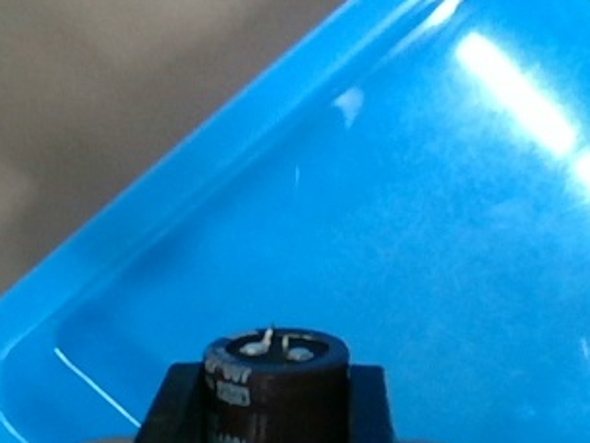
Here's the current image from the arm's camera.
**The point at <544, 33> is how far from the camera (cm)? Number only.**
22.8

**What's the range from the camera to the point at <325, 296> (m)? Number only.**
0.258

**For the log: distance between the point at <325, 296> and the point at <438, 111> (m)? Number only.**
0.073

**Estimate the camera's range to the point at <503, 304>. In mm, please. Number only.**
263

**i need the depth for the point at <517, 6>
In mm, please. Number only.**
224

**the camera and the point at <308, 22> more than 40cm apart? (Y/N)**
N

